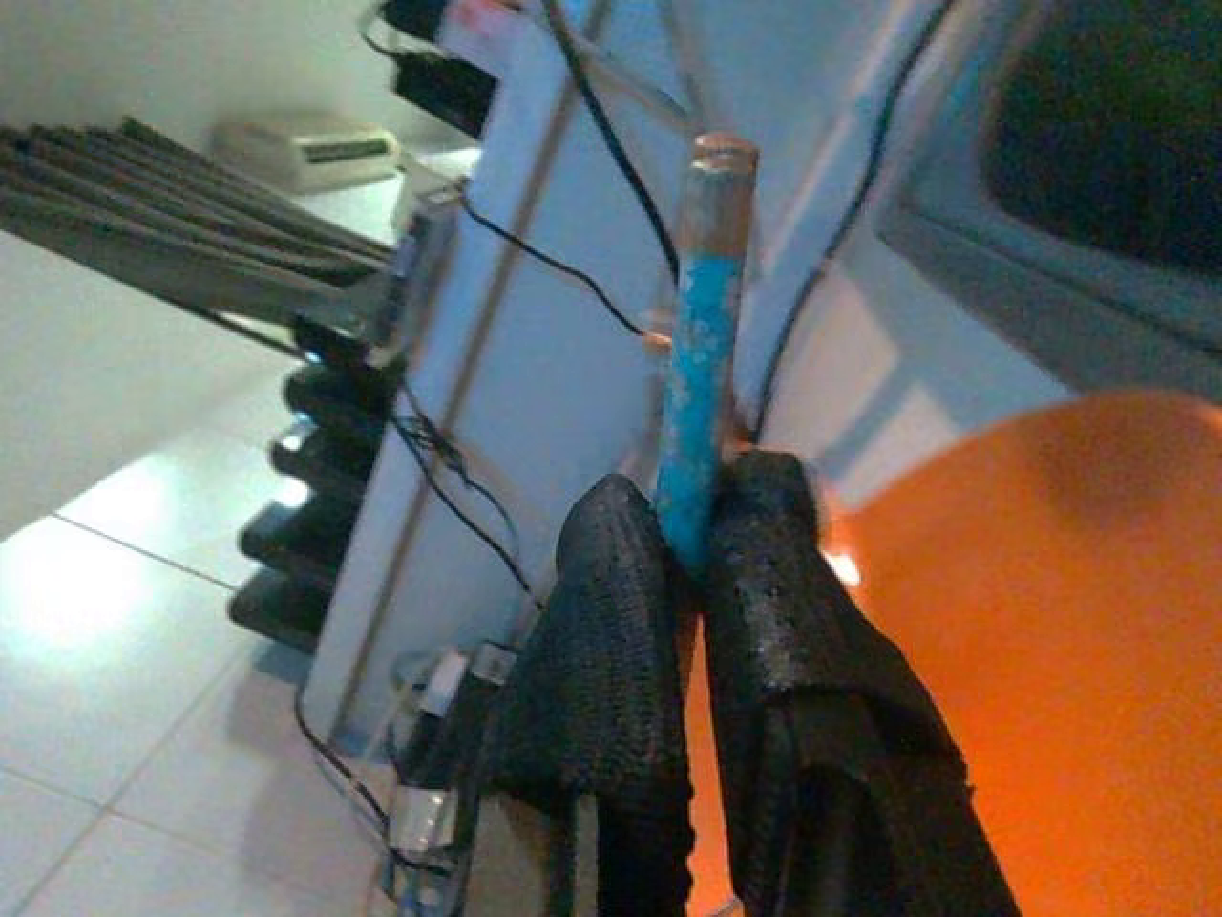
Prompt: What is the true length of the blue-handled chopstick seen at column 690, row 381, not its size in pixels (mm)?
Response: ~48mm

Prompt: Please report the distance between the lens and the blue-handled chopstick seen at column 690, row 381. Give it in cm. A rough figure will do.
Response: ~9cm

